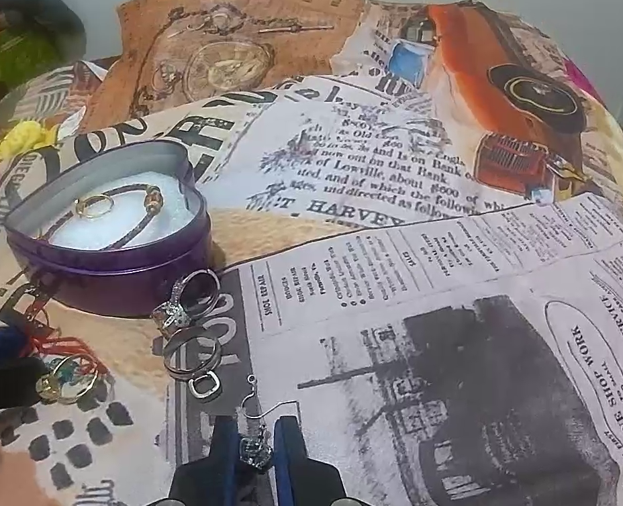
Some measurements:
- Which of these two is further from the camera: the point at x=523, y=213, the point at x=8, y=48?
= point at x=8, y=48
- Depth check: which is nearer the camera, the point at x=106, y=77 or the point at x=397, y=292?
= point at x=397, y=292
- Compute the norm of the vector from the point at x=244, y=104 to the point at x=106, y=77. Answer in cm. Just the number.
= 44.1
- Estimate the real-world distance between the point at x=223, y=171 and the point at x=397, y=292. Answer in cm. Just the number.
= 13.5
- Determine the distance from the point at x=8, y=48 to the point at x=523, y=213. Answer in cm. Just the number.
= 171.8
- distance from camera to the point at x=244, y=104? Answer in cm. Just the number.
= 30.1
